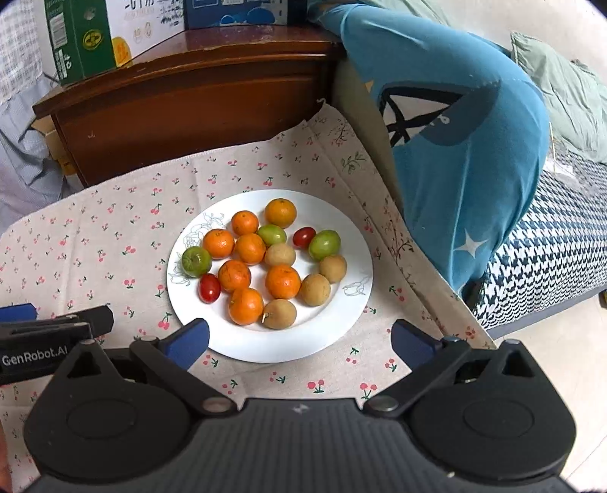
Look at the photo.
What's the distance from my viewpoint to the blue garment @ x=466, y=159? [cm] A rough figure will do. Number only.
15

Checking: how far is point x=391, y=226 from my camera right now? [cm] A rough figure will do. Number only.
25

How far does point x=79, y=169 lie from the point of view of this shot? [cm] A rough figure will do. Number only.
38

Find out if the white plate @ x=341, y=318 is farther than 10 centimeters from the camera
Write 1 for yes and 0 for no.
1

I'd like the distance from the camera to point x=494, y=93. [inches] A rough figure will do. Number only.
5

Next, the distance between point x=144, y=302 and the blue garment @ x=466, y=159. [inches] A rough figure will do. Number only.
12

